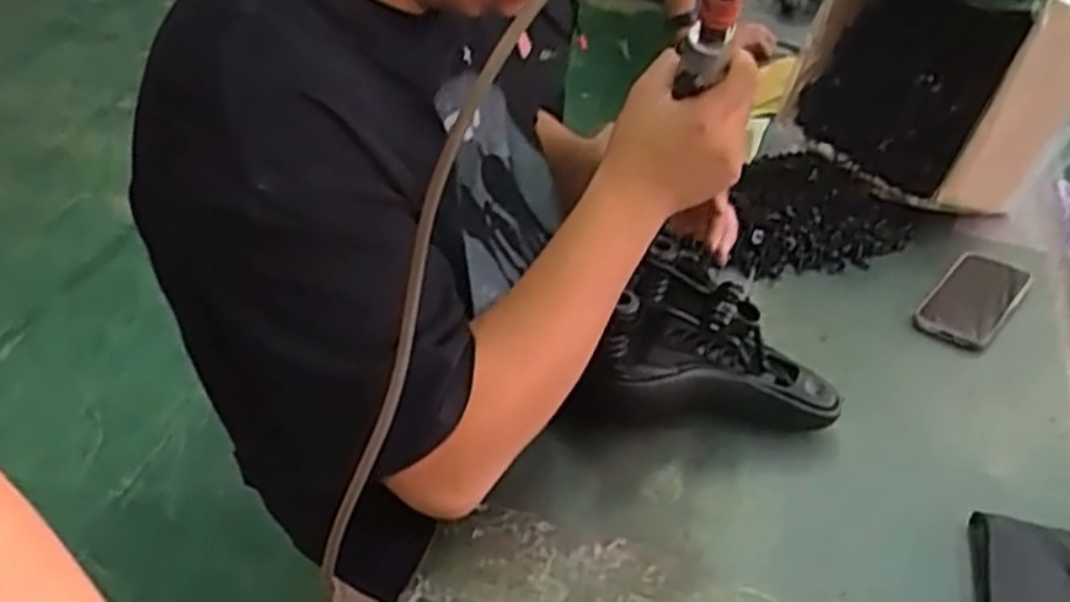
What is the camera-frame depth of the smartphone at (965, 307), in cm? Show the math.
Edges: (1001, 261), (941, 340)
Real size across the line of sight ≈ 10.4 cm
Apparent size = sqrt((1001 - 941)^2 + (340 - 261)^2) = 99 px
Focal length ≈ 950 px
Depth = focal length * real size / apparent size = 950 * 10.4 / 99 = 99.8 cm
